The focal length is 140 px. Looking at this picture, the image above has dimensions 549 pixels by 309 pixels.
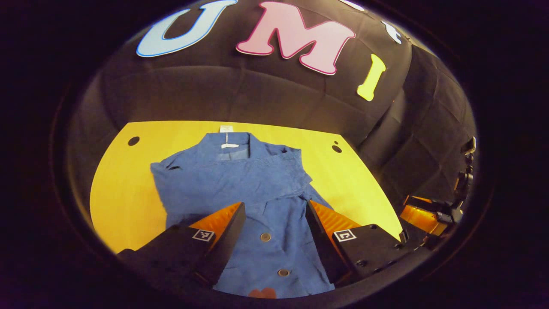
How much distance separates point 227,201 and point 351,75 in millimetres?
635

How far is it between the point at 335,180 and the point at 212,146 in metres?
0.406

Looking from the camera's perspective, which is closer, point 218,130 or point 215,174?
point 215,174

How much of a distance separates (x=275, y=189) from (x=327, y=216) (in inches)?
8.02

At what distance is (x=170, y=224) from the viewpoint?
183 millimetres

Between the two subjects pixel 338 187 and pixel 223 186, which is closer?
pixel 223 186

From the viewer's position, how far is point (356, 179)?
0.443 m

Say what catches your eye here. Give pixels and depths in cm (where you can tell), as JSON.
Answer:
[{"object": "blue buttoned garment", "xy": [240, 189], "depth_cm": 29.0}, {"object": "yellow table", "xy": [120, 193]}]

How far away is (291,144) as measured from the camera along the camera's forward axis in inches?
19.69

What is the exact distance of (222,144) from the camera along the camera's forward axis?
0.402 m

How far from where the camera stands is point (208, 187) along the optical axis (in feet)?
0.882

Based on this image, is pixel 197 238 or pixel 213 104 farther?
pixel 213 104

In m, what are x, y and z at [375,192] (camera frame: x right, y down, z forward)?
(0.394, 0.154, 0.410)

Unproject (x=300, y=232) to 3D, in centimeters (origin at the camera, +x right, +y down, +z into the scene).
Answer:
(5.5, 17.4, 24.1)

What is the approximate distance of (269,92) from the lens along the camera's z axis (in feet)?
1.382

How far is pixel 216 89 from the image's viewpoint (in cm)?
37.6

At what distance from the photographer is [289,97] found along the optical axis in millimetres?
455

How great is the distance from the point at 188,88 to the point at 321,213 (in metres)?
0.528
